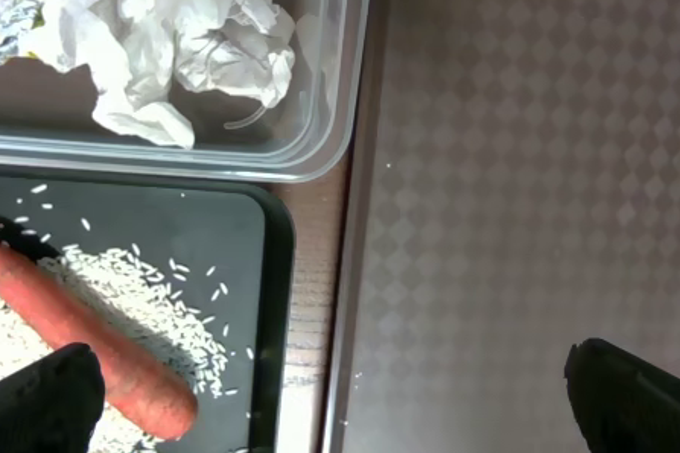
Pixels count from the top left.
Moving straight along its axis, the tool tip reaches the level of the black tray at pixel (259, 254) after fourteen centimetres.
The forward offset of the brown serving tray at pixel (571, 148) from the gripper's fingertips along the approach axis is twenty centimetres.
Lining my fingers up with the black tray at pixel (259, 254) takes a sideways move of four centimetres left.
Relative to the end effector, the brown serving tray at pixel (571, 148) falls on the right.
